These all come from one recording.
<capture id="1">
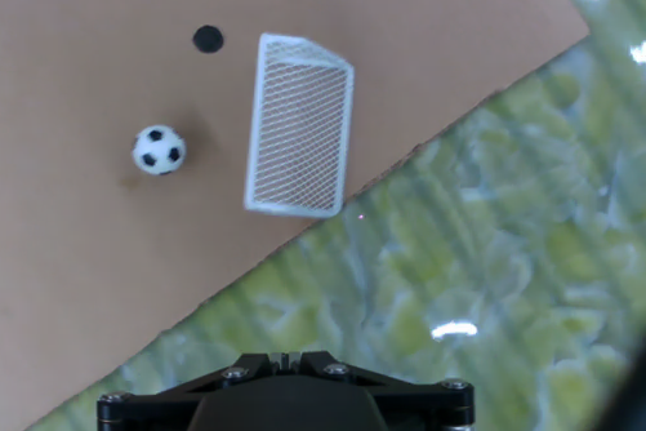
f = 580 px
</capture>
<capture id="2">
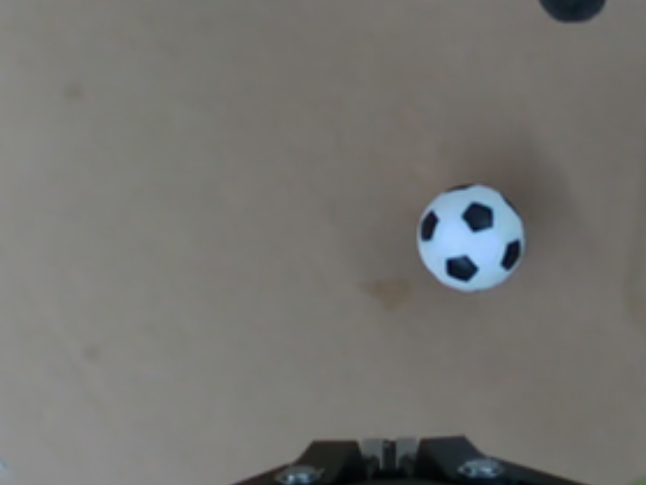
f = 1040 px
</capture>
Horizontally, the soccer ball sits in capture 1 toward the left.
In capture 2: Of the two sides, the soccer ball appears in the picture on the right.
